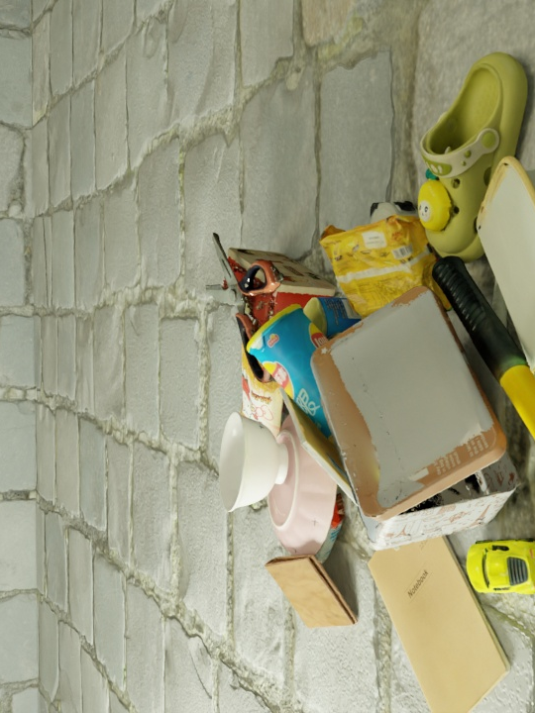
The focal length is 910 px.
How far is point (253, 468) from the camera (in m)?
1.056
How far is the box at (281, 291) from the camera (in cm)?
113.8
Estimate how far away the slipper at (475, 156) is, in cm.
81.6
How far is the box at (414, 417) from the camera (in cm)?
79.0
